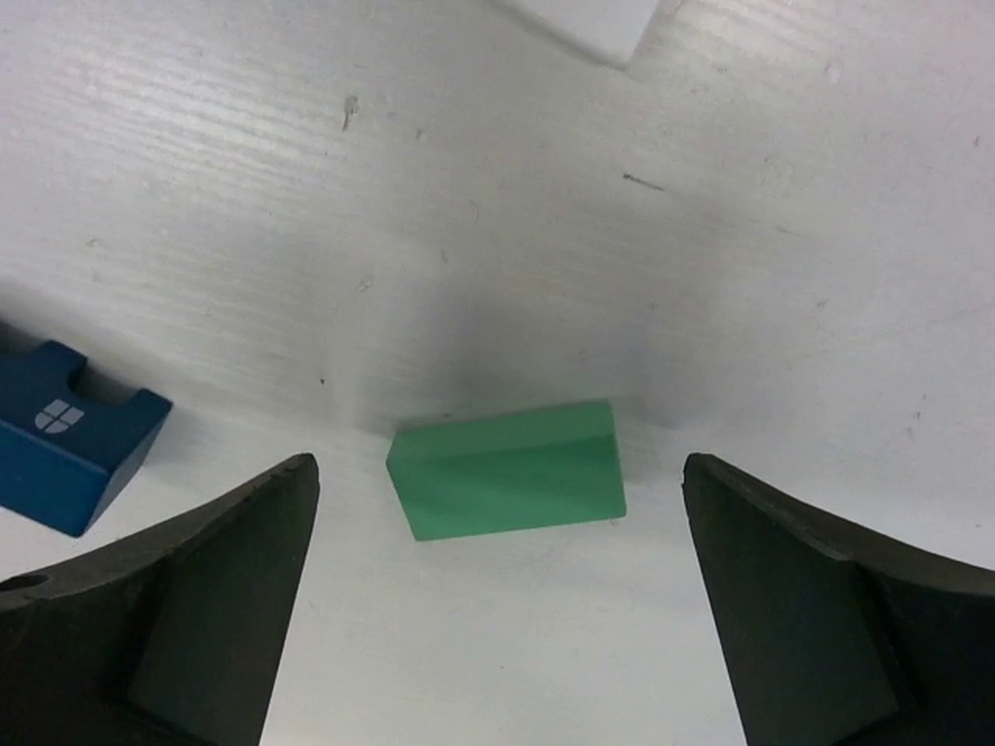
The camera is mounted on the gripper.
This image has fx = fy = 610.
### Which way, left or right, should the view swing so the shot moves off the green block near column 507, row 468 and onto the blue block near column 70, row 451?
Left

### Suppose something hits the green block near column 507, row 468 on the side opposite the blue block near column 70, row 451. Does the green block near column 507, row 468 move right or left in the image?
Left

